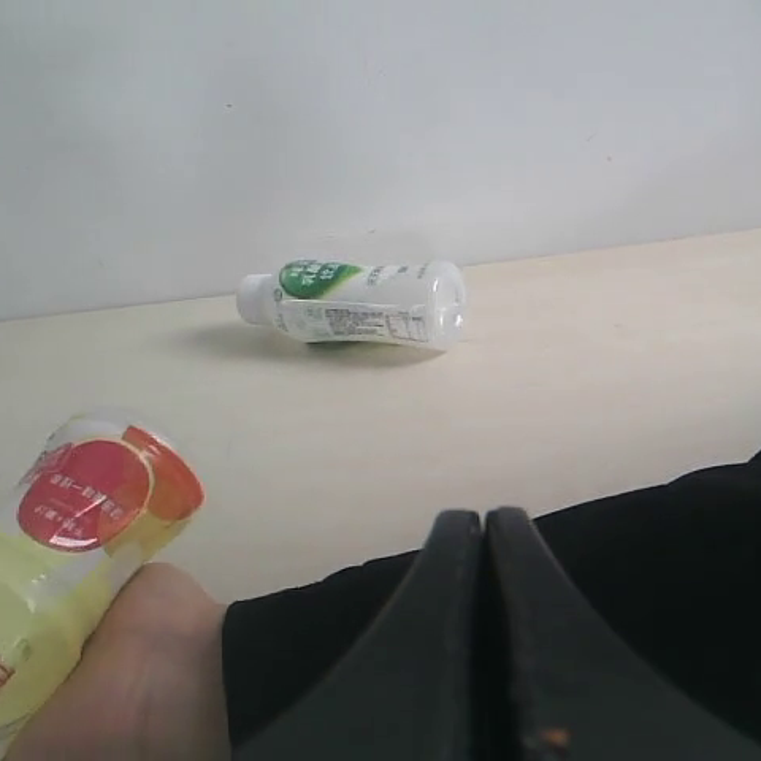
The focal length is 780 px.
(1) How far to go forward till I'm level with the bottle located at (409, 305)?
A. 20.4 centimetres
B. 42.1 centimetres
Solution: B.
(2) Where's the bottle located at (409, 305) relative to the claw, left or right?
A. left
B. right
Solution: A.
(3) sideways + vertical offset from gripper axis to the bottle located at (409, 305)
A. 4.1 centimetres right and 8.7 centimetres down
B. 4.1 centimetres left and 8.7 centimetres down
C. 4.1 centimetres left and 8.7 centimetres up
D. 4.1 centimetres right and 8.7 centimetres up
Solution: B.
